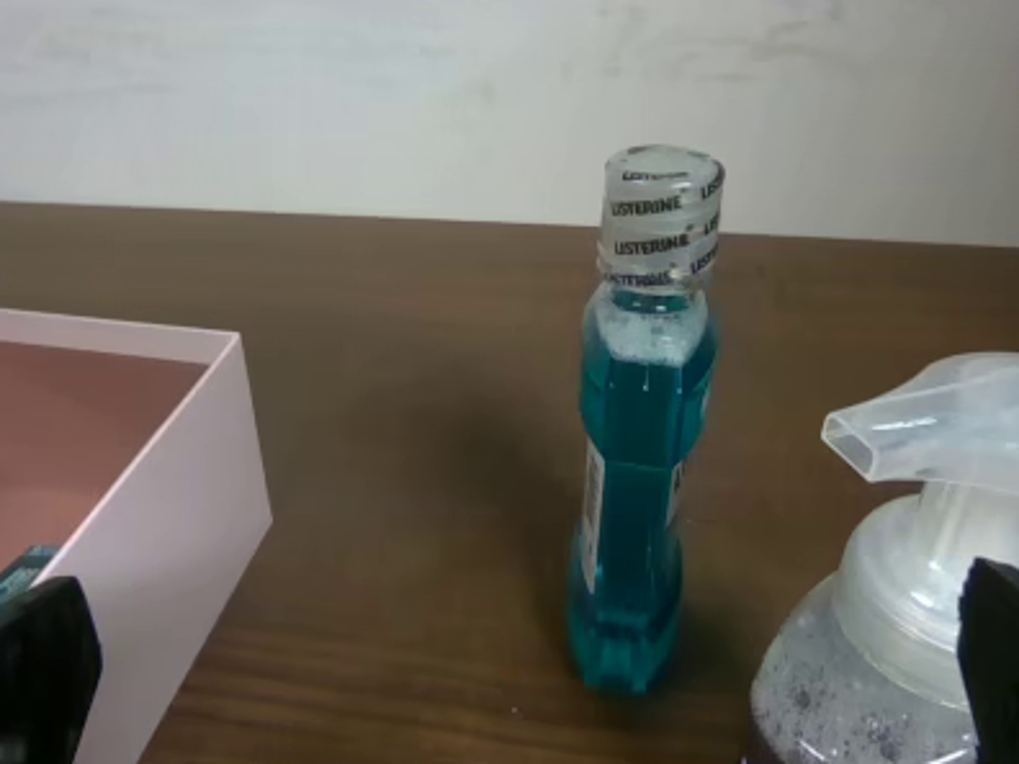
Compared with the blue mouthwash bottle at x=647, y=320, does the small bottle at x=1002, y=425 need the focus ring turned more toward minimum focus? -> yes
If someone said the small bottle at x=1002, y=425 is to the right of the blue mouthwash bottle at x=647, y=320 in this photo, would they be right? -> yes
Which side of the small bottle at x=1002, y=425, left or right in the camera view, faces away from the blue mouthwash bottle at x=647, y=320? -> right
